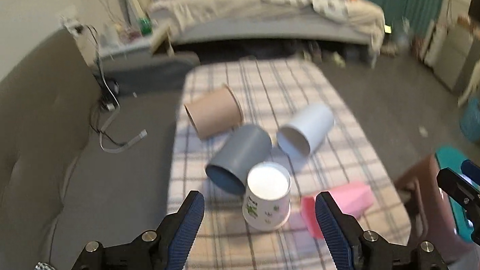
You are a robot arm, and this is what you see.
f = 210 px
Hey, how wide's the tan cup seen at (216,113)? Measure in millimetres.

89 millimetres

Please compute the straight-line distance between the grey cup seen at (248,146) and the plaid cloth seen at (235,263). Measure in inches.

6.7 inches

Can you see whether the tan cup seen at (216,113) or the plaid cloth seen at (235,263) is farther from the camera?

the tan cup

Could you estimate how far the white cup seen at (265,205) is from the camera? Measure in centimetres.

24.0 centimetres

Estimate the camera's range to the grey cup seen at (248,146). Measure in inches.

12.2 inches

